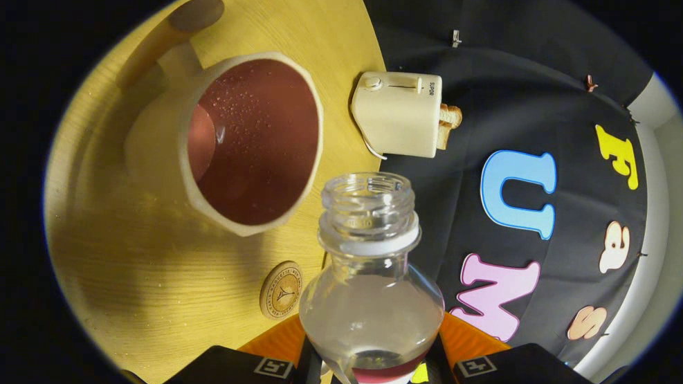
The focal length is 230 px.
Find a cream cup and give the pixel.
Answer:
(243, 142)

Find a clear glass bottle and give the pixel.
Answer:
(371, 300)

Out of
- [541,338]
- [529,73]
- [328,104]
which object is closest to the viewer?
[328,104]

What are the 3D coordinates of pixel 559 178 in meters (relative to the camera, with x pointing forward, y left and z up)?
(0.529, -0.764, 0.084)

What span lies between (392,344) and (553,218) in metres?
0.822

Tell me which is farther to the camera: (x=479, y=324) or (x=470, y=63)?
(x=470, y=63)

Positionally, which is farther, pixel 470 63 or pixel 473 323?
pixel 470 63

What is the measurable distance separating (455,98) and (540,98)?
0.412 metres

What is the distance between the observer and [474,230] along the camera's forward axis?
23.55 inches

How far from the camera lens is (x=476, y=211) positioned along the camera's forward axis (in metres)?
0.608

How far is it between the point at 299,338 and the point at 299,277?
208 mm

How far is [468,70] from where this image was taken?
0.706m

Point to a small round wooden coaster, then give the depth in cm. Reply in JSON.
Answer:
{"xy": [281, 290], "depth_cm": 24.6}

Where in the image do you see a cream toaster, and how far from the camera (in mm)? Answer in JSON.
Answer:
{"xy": [398, 113], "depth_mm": 351}

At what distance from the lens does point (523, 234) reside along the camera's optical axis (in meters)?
0.542

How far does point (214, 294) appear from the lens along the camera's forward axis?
157 mm

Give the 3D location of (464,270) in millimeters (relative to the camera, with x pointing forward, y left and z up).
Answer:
(580, -372, -271)

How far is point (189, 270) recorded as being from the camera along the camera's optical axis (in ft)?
0.450

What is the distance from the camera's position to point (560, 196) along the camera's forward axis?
0.516 meters

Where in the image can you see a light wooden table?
(135,267)

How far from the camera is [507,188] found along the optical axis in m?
0.590

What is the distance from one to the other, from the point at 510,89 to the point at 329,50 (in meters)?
0.801
